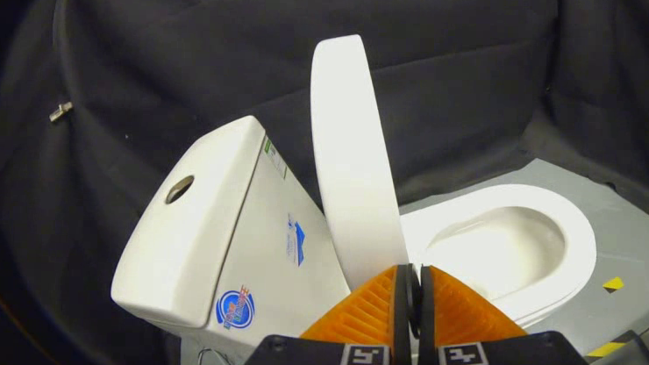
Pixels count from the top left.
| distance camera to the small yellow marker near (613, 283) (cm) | 46.3 |
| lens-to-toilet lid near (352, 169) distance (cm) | 13.2 |
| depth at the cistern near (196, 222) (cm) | 22.8 |
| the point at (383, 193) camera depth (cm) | 13.1 |
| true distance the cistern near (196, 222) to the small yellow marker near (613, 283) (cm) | 99.2 |
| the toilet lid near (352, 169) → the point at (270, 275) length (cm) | 21.0 |
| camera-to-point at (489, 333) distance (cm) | 7.2 |
